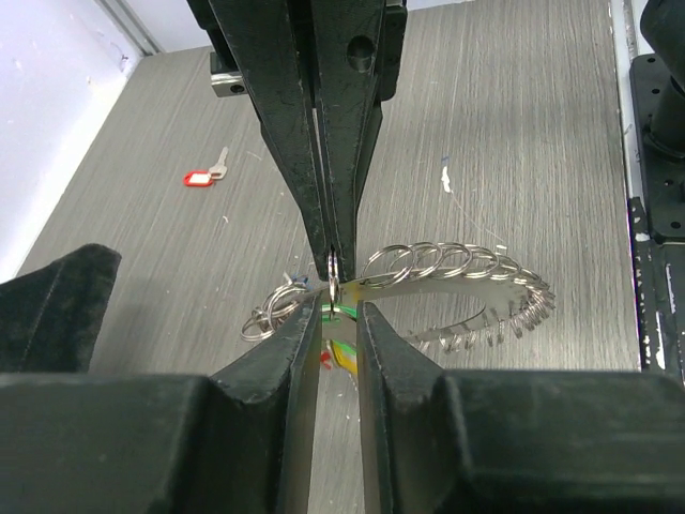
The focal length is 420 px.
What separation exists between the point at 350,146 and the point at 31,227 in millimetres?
636

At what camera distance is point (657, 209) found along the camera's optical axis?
326 millimetres

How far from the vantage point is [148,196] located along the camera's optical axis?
1.794 feet

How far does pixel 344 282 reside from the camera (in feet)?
0.521

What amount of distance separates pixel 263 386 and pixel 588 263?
334 mm

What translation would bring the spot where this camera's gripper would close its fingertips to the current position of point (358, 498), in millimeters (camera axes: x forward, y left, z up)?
(157, -14, -159)

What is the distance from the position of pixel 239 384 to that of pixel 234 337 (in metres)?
0.347

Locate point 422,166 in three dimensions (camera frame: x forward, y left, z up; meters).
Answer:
(0.429, -0.081, 0.094)

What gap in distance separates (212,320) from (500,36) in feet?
1.480

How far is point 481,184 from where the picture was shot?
39.7 centimetres

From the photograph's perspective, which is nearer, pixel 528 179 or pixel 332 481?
pixel 332 481

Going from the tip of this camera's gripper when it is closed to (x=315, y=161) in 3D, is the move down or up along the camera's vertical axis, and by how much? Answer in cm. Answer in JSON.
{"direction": "up", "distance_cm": 4.9}

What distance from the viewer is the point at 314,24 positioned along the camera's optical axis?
0.373ft

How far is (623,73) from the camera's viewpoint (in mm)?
405

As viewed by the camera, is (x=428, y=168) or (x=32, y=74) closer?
(x=428, y=168)

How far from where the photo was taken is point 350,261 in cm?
15.5

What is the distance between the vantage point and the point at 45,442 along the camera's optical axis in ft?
0.101

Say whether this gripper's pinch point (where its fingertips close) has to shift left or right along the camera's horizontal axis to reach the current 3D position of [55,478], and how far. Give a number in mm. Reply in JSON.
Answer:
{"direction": "left", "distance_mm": 18}

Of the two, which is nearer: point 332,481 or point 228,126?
point 332,481

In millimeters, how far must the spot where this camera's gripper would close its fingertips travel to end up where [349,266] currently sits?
16

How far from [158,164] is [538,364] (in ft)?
1.703

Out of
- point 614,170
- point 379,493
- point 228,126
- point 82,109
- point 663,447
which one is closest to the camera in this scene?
point 663,447

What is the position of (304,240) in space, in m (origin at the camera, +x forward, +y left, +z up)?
(0.433, 0.039, 0.019)

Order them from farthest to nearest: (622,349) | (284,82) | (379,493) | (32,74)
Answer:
(32,74)
(622,349)
(284,82)
(379,493)

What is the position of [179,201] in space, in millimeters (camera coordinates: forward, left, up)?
(523, 204, 71)

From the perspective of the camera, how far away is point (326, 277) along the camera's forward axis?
15.7 centimetres

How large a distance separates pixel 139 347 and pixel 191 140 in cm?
28.9
